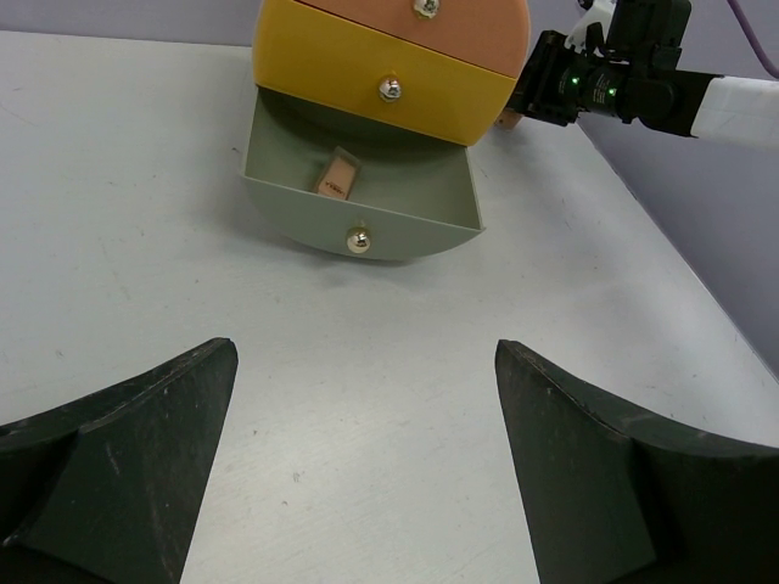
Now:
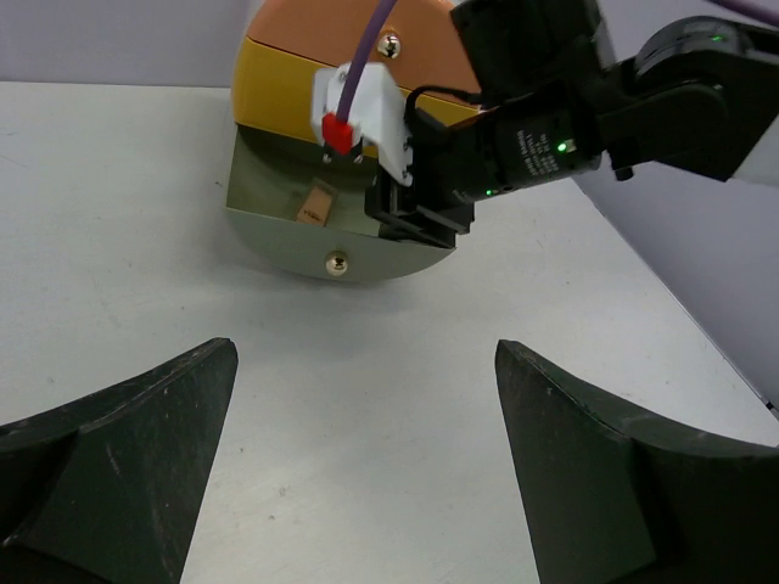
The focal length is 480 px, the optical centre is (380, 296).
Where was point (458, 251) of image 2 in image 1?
[486, 232]
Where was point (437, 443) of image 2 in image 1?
[456, 431]
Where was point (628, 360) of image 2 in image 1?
[655, 351]
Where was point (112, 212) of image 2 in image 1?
[124, 176]
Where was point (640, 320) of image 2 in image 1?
[669, 309]
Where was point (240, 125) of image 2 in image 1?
[261, 88]
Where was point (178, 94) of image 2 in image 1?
[195, 51]
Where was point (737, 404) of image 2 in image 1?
[765, 401]
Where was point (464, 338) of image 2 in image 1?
[487, 323]
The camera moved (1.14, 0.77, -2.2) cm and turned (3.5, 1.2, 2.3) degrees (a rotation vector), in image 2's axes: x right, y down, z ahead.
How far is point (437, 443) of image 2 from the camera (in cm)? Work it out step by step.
Same point in image 1: (456, 431)
Lens distortion: small
Corrected for the turn = (456, 431) rotated by (-3.5, -1.2, -2.3) degrees = (453, 460)
Parallax in y = 460 - 443 = 17 px
Pixels from centre = 460 - 296 = 164 px
Depth = (focal length · move down - pixels from centre · move ahead) / parallax = (480 · 0.77 - 164 · (-2.2)) / 17 = (369.6 - (-360.8)) / 17 = 730.4 / 17 = 43.0 cm
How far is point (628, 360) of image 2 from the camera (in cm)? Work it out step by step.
Same point in image 1: (655, 351)
Lens distortion: small
Corrected for the turn = (655, 351) rotated by (-3.5, -1.2, -2.3) degrees = (647, 369)
Parallax in x = 647 - 628 = 19 px
Pixels from centre = 647 - 380 = 267 px
Depth = (focal length · move right - pixels from centre · move ahead) / parallax = (480 · 1.14 - 267 · (-2.2)) / 19 = (547.2 - (-587.4)) / 19 = 1134.6 / 19 = 59.7 cm
